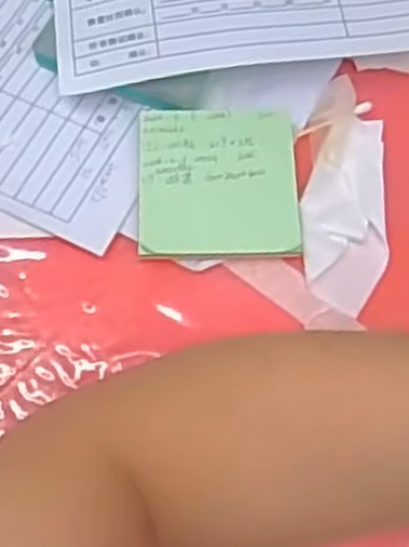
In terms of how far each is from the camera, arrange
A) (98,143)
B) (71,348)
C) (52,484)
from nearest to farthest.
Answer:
1. (52,484)
2. (71,348)
3. (98,143)

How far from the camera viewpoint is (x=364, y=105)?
1.388 ft

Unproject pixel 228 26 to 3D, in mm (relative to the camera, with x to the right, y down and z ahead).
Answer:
(12, -127, 418)

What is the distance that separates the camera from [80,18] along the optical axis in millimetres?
425

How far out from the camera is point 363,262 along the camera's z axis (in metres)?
0.395

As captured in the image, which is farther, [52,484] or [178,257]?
[178,257]

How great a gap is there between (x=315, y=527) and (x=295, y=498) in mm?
11

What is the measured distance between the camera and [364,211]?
402 millimetres

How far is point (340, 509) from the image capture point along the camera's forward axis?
0.930 ft

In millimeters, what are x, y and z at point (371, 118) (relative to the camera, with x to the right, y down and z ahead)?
(87, -80, 424)

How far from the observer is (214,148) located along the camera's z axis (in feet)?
1.330

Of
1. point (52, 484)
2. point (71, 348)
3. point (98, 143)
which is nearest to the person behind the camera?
point (52, 484)

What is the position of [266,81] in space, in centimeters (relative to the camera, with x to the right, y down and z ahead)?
(3.3, -10.1, 43.0)

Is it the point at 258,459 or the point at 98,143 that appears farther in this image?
the point at 98,143

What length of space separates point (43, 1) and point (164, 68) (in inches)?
3.61

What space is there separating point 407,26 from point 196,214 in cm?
15.0

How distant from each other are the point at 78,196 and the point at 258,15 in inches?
5.21

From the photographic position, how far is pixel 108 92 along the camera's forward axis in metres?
0.428

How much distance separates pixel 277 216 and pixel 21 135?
137 millimetres

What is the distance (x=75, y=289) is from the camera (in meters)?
0.389

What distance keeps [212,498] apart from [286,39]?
0.785 feet

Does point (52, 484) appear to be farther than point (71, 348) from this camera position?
No

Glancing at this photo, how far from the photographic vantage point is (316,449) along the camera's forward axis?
0.932 ft
